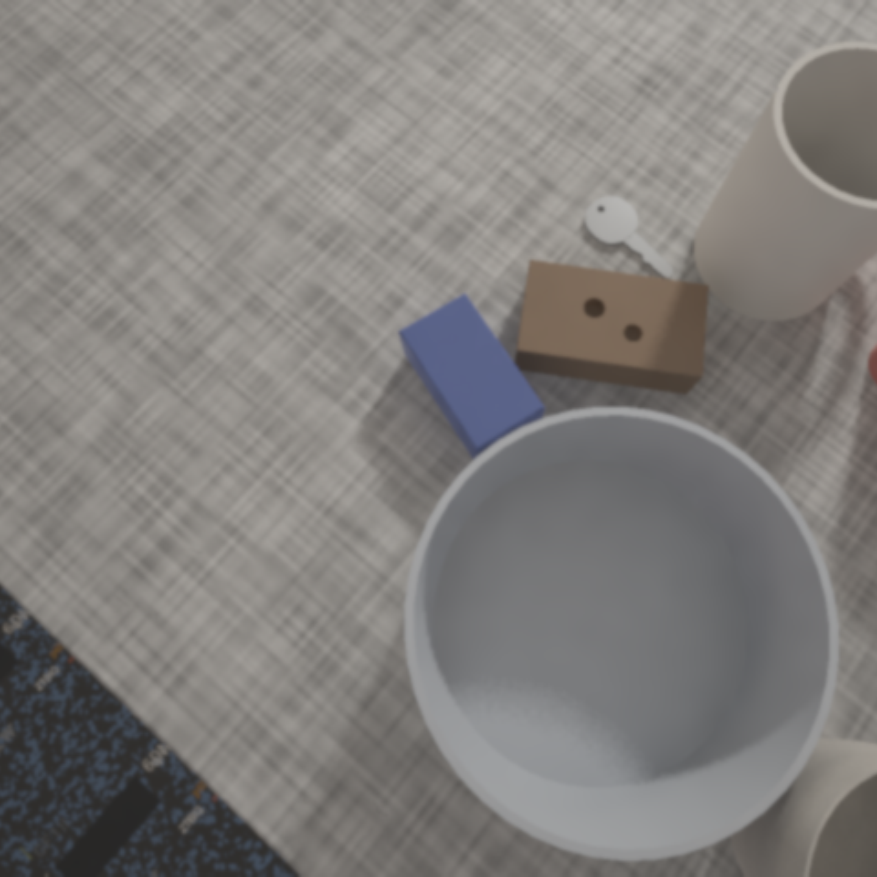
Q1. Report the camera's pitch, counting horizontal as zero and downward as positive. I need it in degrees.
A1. 75 degrees.

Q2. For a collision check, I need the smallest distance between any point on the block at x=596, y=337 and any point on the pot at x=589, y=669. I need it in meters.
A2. 0.035 metres.

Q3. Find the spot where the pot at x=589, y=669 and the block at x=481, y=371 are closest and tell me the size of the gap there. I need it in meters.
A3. 0.011 metres.

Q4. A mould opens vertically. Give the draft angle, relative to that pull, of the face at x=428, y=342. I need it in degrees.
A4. 90 degrees.

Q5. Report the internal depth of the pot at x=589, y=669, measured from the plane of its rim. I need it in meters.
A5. 0.064 metres.

